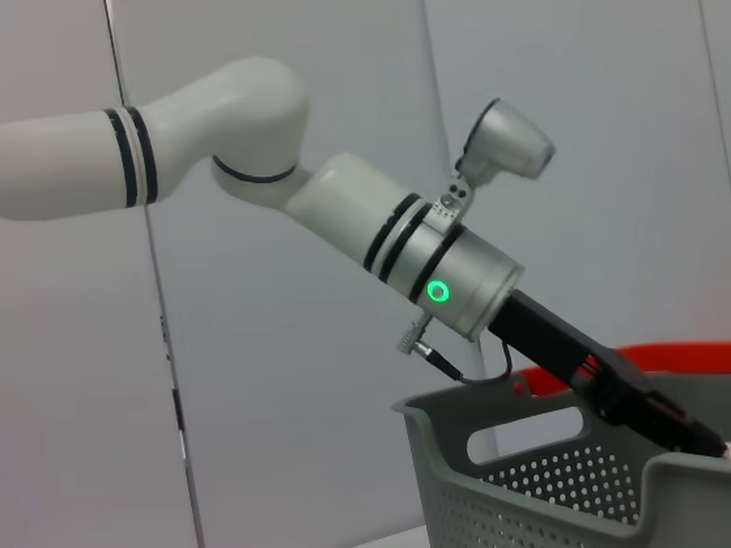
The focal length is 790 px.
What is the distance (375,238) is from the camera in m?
0.502

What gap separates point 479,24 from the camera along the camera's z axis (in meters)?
0.875

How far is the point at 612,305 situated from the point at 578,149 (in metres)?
0.155

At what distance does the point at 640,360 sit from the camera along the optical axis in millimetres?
675

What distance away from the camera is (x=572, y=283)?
2.637 feet

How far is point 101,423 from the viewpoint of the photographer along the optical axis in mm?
823

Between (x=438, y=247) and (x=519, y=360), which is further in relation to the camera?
(x=519, y=360)

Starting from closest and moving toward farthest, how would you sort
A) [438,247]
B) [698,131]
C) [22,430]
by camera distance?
1. [438,247]
2. [698,131]
3. [22,430]

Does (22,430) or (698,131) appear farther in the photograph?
(22,430)

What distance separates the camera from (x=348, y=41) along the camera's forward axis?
3.068 ft

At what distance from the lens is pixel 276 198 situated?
527 mm

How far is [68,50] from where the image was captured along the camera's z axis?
83.3cm

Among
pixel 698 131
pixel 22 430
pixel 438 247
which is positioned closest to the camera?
pixel 438 247

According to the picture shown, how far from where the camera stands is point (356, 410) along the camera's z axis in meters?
0.917

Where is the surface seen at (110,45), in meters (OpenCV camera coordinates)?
(-0.269, -0.242, 0.848)

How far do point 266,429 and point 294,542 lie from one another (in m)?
0.128

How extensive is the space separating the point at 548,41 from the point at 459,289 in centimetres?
39.7

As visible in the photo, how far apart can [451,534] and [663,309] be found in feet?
1.031

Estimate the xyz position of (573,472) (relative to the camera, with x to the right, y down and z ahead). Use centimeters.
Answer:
(17.1, 16.4, 65.5)

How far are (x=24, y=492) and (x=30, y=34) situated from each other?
1.508 ft

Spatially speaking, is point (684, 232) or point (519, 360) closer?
point (684, 232)

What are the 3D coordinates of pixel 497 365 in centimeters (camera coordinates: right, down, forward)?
(15.8, 11.0, 94.6)
